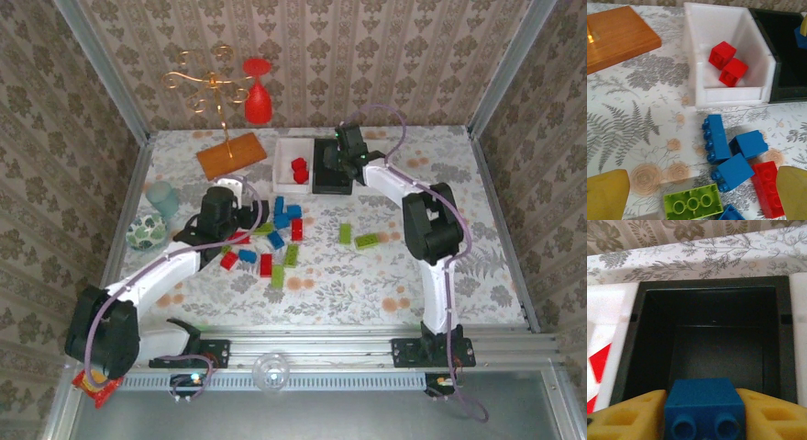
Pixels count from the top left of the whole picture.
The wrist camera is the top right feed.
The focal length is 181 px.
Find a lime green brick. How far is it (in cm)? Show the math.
Position in the image: (692, 203)
Opposite edges: (665, 210), (719, 197)
Apparent span = √((719 − 665)² + (210 − 197)²) = 56 px
Real span ≈ 6.4 cm
Distance from the camera = focal length × real span / apparent span = 181 × 6.4 / 56 = 20.7 cm
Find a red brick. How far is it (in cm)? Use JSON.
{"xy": [767, 187], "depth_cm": 22.7}
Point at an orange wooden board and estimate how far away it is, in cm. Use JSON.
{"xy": [595, 46], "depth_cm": 29.9}
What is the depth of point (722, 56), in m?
0.322
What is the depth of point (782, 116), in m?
0.318
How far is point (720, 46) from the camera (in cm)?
33.2
